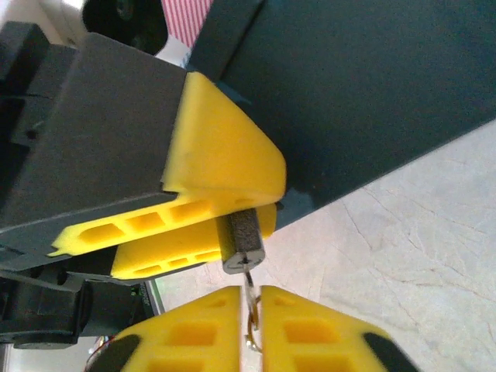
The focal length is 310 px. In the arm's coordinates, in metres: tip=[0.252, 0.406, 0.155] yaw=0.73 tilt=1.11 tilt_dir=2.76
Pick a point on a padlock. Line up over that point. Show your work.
Padlock: at (244, 241)
Where the gripper would land: (400, 320)
Offset right in the picture ~ 0.006 m, after correcting for the viewing angle (in raw pixels, the point is left of the landing spot)
Offset up in the picture ~ 0.016 m
Picture right, in the arm's axes = (cos(yaw), sin(yaw)) = (cos(0.73), sin(0.73)) = (0.745, 0.667)
Picture up, in the arm's axes = (-sin(yaw), cos(yaw)) = (-0.667, 0.745)
Move = offset right * picture right + offset up * picture up = 0.006 * (0.745, 0.667) + 0.016 * (-0.667, 0.745) = (-0.006, 0.016) m
Goal = tip + move = (0.252, 0.406) + (-0.006, 0.016) = (0.246, 0.422) m
Distance to move = sqrt((-0.006)**2 + 0.016**2) = 0.017 m
Already lined up (within 0.02 m)? 0.017 < 0.02, so yes
